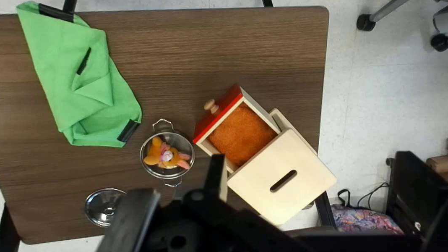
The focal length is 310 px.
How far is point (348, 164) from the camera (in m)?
1.50
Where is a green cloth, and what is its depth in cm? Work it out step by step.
Location: (94, 105)
Edges: (61, 19), (110, 146)
Span in pixels = sqrt((110 - 61)^2 + (146 - 19)^2) = 136 px
Actual span ≈ 22.1 cm
Distance from the camera = focal length * actual span / span in pixels = 310 * 22.1 / 136 = 50.4 cm
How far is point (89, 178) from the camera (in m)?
0.59
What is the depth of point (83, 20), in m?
0.48
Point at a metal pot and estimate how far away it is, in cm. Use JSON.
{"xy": [165, 131], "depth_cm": 57.3}
